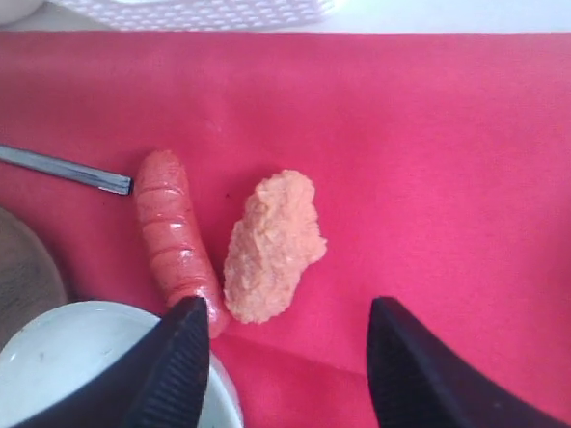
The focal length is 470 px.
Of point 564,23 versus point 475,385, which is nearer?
point 475,385

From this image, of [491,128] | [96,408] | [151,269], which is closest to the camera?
[96,408]

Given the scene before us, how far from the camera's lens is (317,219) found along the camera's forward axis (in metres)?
0.226

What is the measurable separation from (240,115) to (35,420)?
0.608ft

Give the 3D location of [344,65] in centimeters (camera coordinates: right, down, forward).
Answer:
(2.8, -7.0, 22.0)

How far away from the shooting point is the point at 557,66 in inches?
7.66

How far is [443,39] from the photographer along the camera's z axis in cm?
21.0

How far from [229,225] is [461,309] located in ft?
0.378

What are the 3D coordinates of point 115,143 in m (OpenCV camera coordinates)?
(-0.092, -0.038, 0.256)

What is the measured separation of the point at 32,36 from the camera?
0.268 meters

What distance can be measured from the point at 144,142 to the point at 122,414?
0.200 metres

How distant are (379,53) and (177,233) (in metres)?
0.125

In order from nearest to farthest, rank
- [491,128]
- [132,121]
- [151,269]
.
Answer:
[491,128], [151,269], [132,121]

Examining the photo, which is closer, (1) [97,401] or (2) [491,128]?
(1) [97,401]

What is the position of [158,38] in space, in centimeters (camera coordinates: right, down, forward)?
(-6.6, -9.1, 24.5)

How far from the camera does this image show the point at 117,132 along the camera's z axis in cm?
25.5

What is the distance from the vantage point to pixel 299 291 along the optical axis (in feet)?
0.751

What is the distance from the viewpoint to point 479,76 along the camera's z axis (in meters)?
0.204

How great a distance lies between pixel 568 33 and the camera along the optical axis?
0.196 meters

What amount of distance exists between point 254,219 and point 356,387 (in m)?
0.090

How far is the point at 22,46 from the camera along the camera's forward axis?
269 mm

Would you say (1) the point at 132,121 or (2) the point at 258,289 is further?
(1) the point at 132,121

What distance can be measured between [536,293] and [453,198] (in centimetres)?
5.1
